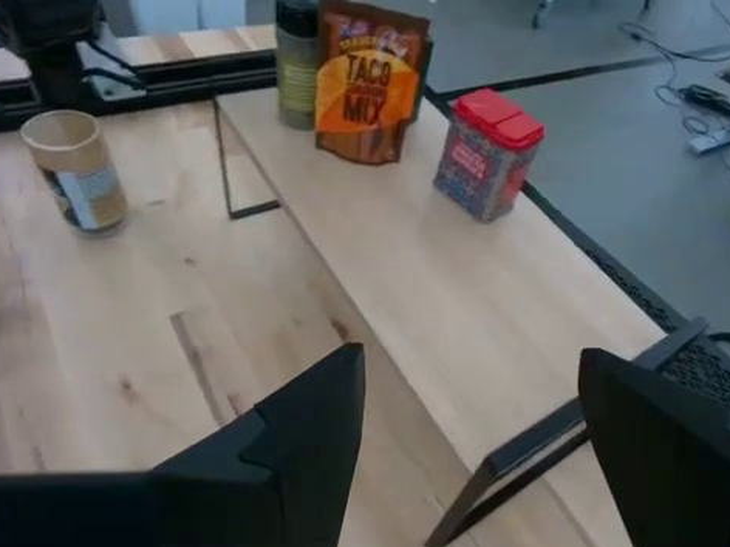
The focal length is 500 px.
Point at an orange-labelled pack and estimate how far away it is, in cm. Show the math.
Location: (371, 37)
Opposite edges: (317, 77), (415, 91)
Span in the image = √((415 - 317)² + (91 - 77)²) = 99 px
Physical span ≈ 7.7 cm
Depth = focal length · physical span / span in the image = 500 · 7.7 / 99 = 38.9 cm
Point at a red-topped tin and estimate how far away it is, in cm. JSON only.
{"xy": [498, 118], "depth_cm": 37.2}
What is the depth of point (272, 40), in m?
0.817
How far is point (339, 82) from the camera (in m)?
0.387
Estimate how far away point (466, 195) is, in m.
0.410
